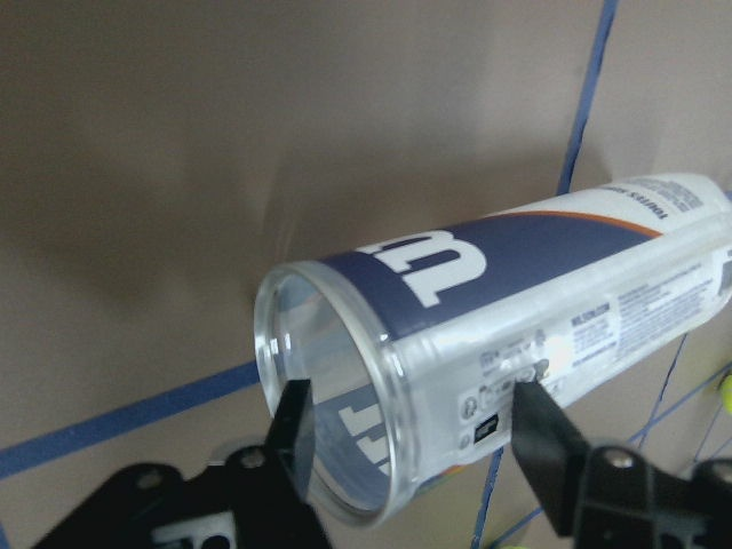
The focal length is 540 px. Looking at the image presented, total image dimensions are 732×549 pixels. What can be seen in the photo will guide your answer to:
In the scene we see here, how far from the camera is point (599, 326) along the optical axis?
16.7 cm

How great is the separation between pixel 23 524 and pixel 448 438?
0.420 ft

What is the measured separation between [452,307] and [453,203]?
7.9cm

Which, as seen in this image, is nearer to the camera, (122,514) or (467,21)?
(122,514)

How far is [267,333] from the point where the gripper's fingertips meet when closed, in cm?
5.3

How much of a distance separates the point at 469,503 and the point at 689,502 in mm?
261

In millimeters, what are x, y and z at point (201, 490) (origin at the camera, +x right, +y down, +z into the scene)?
(-34, 42, 104)

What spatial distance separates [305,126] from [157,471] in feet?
0.329

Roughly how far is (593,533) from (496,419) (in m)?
0.070

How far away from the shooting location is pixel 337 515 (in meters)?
0.163

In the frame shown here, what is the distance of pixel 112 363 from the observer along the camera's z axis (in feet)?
0.500

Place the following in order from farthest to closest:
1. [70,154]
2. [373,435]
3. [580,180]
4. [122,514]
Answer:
[580,180] → [373,435] → [70,154] → [122,514]

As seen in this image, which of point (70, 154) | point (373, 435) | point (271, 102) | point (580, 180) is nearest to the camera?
point (70, 154)

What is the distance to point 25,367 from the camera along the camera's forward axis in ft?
0.454

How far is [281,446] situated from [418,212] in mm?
111

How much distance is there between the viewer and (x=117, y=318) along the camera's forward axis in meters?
0.148

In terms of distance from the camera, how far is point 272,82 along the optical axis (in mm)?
146

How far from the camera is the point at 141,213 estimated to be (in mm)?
140

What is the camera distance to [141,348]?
15.6 centimetres

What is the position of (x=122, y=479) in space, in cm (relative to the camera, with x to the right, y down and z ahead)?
(-4.7, 3.9, 10.0)

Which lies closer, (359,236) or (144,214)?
(144,214)

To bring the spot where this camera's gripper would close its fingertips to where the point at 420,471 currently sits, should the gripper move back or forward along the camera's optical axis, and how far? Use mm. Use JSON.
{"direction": "back", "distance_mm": 22}

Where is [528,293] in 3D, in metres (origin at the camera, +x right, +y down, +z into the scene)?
(0.044, 0.006, 0.154)

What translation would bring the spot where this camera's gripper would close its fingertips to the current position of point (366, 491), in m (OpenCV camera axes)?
(-0.014, 0.028, 0.003)

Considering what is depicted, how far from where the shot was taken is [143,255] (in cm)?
14.5

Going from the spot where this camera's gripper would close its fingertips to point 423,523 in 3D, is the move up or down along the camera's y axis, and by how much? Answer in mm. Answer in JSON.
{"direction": "down", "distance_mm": 108}

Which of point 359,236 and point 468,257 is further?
point 359,236
